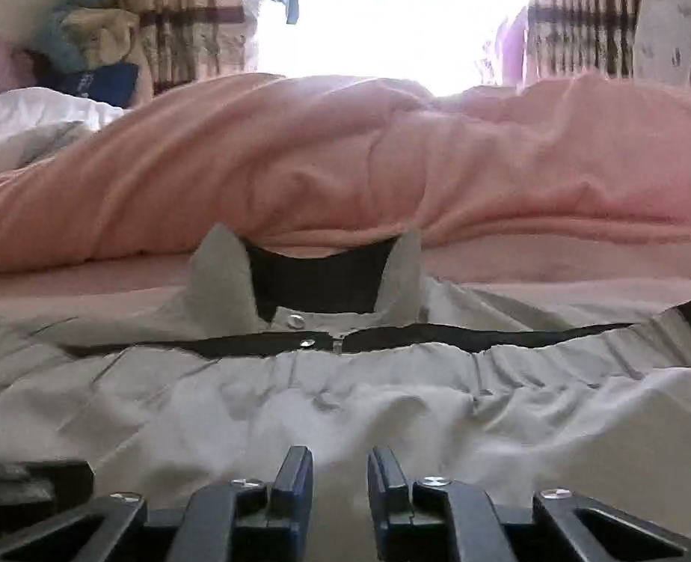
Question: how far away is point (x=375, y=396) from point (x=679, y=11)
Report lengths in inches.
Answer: 90.8 inches

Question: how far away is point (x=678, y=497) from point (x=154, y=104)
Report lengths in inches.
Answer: 23.8 inches

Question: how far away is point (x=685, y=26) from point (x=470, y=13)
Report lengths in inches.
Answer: 48.0 inches

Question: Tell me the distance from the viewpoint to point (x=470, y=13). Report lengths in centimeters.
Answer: 267.5 centimeters

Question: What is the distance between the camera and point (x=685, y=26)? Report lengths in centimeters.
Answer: 174.1 centimeters

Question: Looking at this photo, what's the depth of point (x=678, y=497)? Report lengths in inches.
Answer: 6.3 inches

